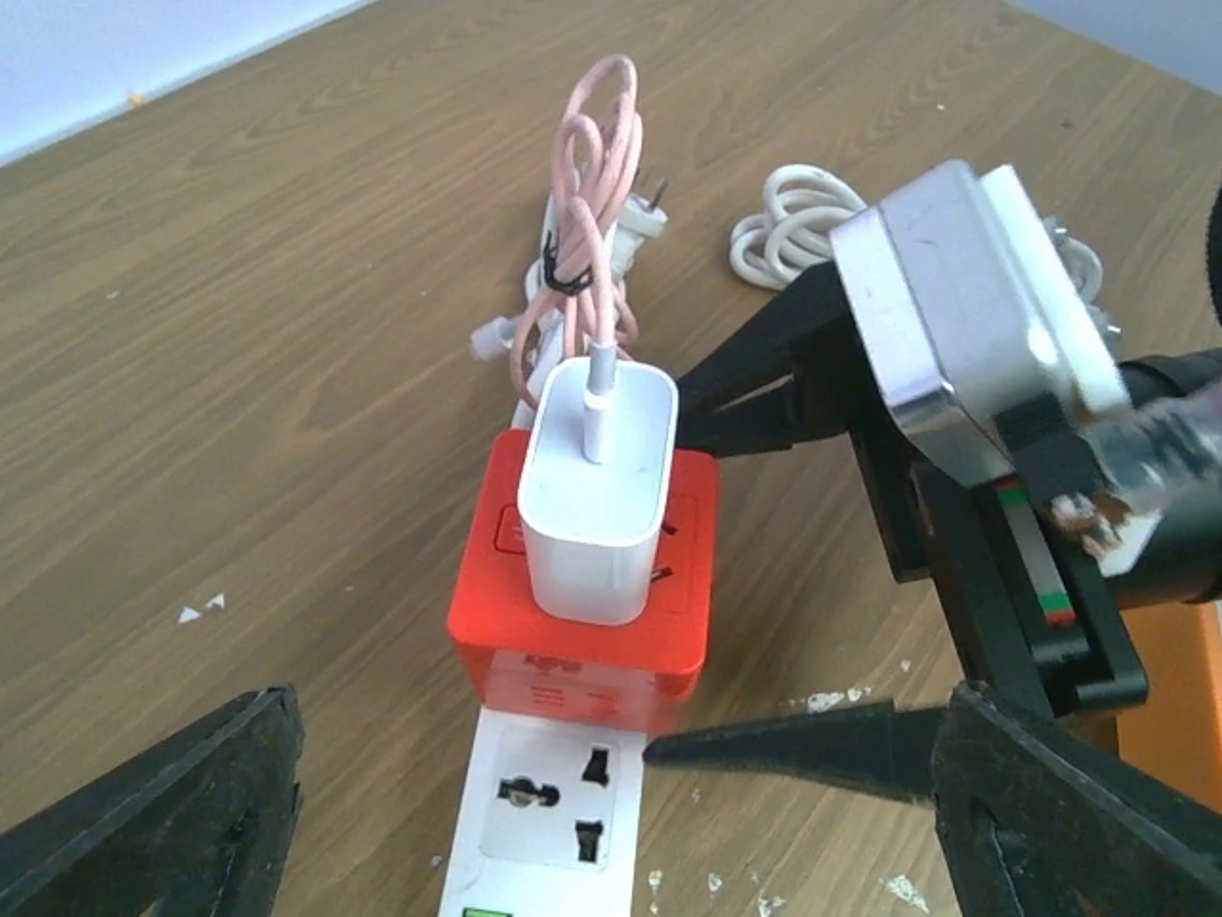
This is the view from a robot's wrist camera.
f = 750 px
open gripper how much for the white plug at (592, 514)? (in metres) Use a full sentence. The white plug at (592, 514) is roughly 0.028 m across.
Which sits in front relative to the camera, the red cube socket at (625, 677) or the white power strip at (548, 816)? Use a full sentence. Looking at the red cube socket at (625, 677) and the white power strip at (548, 816), the camera sits closer to the red cube socket.
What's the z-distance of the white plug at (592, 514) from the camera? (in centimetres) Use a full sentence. From the lens, the white plug at (592, 514) is about 13.8 cm away.
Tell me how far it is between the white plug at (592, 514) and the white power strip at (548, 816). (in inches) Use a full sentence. The distance from the white plug at (592, 514) to the white power strip at (548, 816) is 4.4 in.
